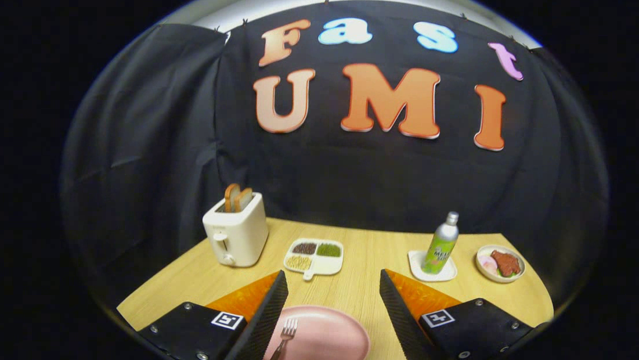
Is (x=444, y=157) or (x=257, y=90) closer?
(x=444, y=157)

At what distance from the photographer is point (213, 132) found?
82.6 cm

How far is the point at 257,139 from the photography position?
0.82 metres

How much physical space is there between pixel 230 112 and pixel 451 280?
3.724 feet

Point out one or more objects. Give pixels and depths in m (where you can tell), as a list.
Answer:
- fork (280, 348)
- toaster (236, 230): 0.413 m
- table (358, 269): 0.448 m
- pink plate (323, 342)

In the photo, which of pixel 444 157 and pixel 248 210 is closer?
pixel 248 210

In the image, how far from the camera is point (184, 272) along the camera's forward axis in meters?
0.39

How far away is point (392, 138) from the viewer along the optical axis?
24.52 inches

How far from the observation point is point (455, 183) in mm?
580

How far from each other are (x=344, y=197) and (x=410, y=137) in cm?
37.2

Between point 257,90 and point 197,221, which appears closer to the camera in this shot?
point 257,90

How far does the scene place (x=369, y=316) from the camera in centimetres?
28.0

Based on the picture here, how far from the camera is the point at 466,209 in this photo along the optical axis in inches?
23.12

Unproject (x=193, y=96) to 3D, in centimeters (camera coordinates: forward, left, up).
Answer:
(71.3, 64.3, 49.8)

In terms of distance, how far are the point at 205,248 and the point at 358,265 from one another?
0.51m

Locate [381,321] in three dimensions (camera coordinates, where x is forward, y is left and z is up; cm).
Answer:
(25.9, -11.8, -31.8)

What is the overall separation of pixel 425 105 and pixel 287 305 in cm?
78.8

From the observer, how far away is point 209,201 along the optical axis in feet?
2.88
